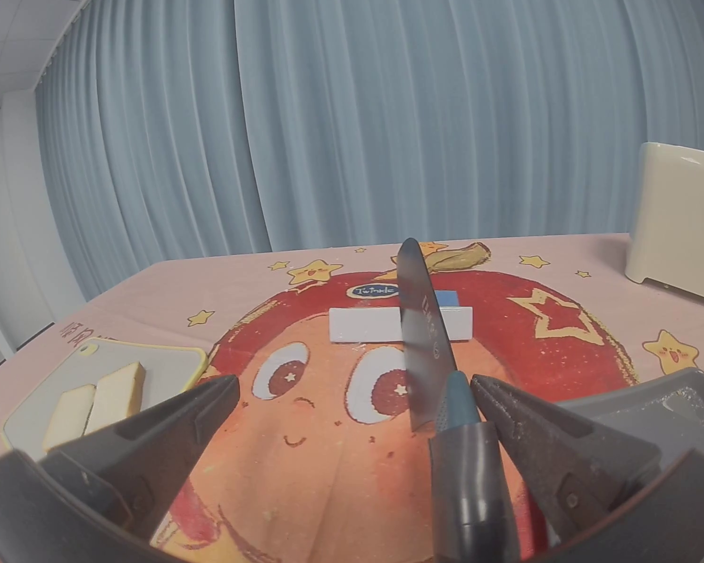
What's the camera's distance to pixel [201, 312]? (in millimeters)

290

Of pixel [302, 199] and pixel [298, 426], which has the smaller depth?

pixel [298, 426]

How far off is pixel [280, 458] from whoever took this picture? (in millimeters)

123

How far off is pixel [570, 312] from whoever took this picture? (in millimeters)

180

Which would the camera see as farther away: pixel [364, 380] or pixel [349, 433]?

pixel [364, 380]

